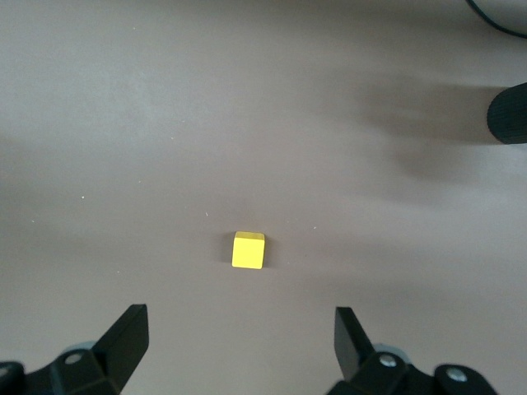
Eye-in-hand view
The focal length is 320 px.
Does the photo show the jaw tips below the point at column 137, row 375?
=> No.
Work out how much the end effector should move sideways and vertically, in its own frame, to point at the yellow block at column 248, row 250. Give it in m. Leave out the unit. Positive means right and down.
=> [-0.014, 0.066]
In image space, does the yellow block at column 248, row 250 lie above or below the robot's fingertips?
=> Above.
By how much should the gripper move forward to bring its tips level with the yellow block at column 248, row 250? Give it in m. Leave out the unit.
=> 0.351
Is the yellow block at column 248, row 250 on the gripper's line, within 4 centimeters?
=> No.
